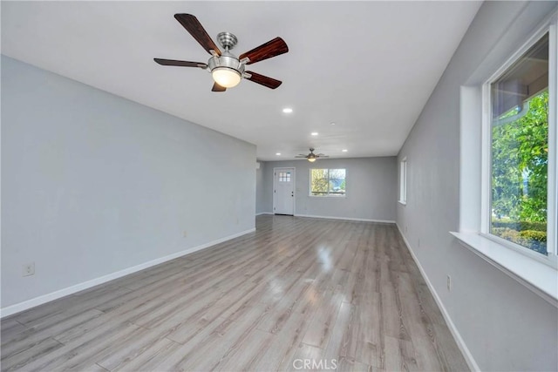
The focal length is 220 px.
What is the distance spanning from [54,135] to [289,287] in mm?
3144

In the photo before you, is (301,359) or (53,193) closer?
(301,359)

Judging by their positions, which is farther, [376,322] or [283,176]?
[283,176]

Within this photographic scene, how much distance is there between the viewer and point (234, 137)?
5.26 m

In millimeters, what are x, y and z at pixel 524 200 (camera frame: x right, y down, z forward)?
(1337, 81, 1210)

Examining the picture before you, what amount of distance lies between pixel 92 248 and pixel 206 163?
2286mm

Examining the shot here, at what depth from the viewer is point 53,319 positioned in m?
2.05

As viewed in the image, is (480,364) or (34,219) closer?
(480,364)

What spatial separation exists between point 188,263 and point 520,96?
4.04 m

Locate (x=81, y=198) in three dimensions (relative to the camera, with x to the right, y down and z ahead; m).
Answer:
(-2.33, 0.14, 2.62)

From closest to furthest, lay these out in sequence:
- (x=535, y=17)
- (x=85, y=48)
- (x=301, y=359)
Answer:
(x=535, y=17) → (x=301, y=359) → (x=85, y=48)

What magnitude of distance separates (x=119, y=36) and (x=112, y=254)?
8.41 feet

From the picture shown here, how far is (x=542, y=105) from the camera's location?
42.7 inches

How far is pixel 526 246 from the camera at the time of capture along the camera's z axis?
119cm

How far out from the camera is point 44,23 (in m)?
1.65

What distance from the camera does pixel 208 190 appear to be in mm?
4547

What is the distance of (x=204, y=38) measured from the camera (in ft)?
4.72

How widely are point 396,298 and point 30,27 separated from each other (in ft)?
13.6

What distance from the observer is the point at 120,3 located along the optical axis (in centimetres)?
147

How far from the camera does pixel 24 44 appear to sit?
1.91 metres

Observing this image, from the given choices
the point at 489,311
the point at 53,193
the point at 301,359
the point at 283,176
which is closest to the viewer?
the point at 489,311

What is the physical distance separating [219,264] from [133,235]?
51.0 inches

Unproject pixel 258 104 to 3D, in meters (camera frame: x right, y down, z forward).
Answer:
(-0.29, -1.16, 3.17)
